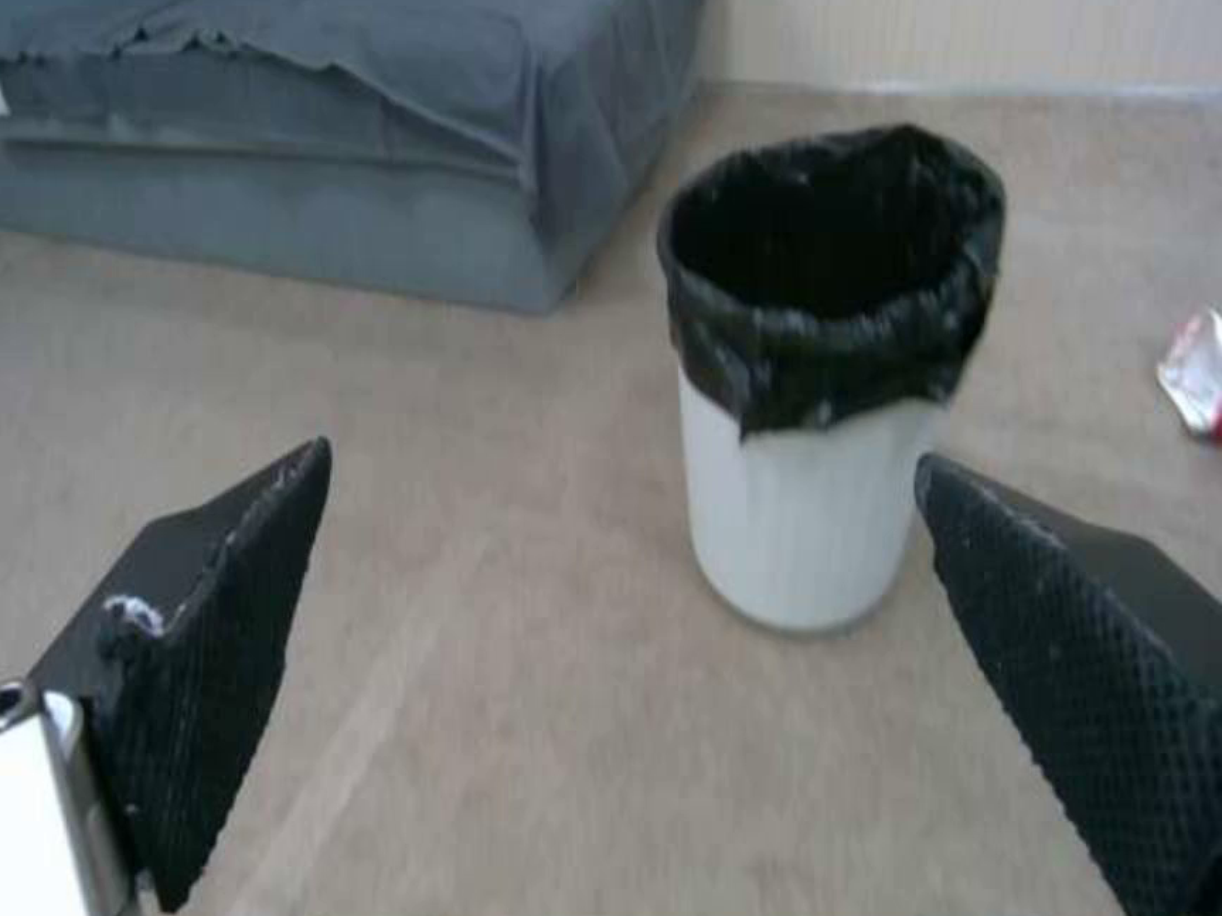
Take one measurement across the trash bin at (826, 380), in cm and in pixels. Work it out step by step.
Actual size ~ 20.4 cm
Edges: (679, 398), (964, 365)
Apparent size = sqrt((964 - 679)**2 + (398 - 365)**2) = 287 px
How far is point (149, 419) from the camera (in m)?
0.975
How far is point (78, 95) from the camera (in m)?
1.135
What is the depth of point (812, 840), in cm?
50.8
